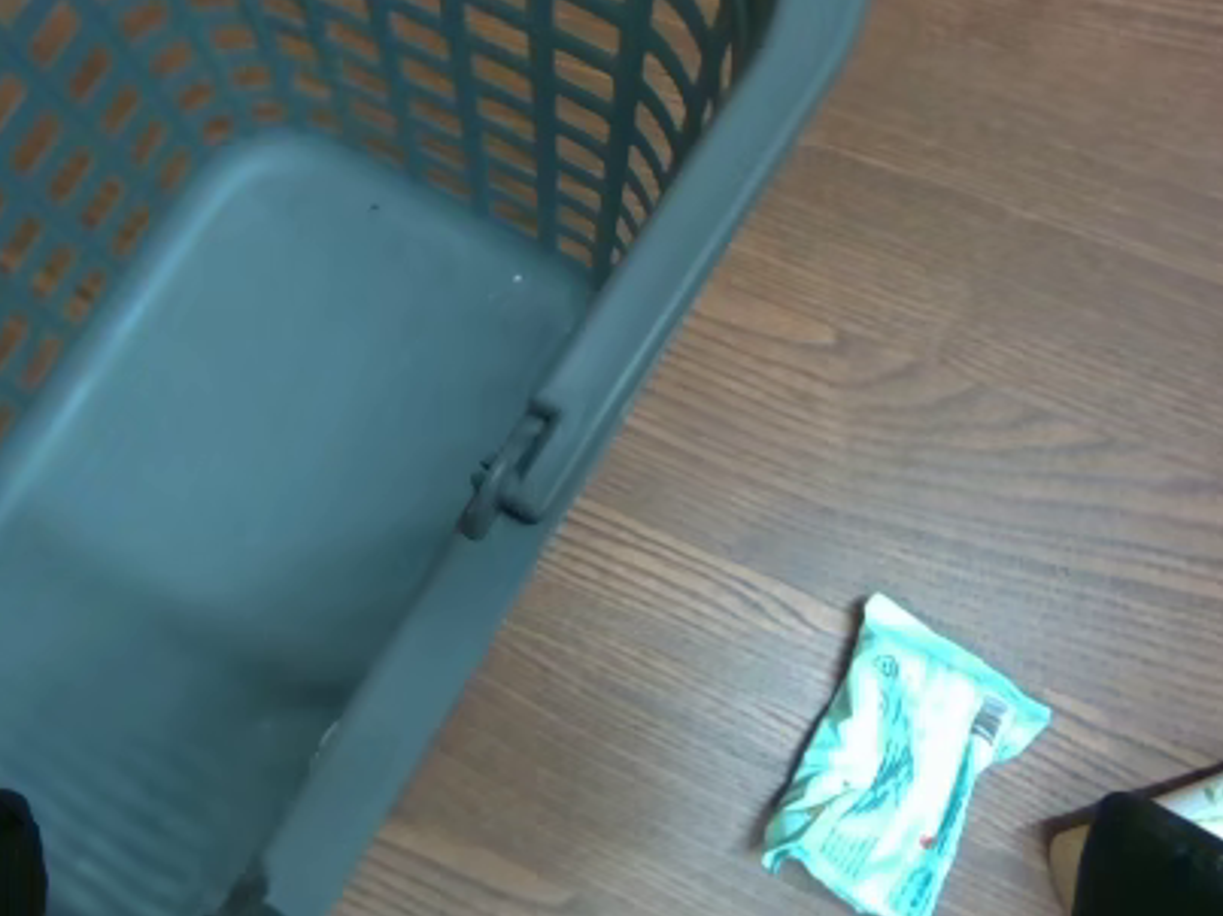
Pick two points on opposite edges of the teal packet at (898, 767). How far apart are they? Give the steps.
Physical size: about 11.5 cm
Opposite edges: (832, 889), (964, 650)
Apparent size = sqrt((964 - 832)^2 + (889 - 650)^2) = 273 px
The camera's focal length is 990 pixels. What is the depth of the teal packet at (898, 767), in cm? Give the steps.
Depth = focal length * physical size / apparent size = 990 * 11.5 / 273 = 41.7 cm
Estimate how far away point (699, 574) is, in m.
0.45
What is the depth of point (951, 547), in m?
0.45
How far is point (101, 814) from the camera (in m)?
0.43
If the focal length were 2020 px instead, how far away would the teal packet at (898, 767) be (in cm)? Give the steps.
Depth = focal length * physical size / apparent size = 2020 * 11.5 / 273 = 85.1 cm
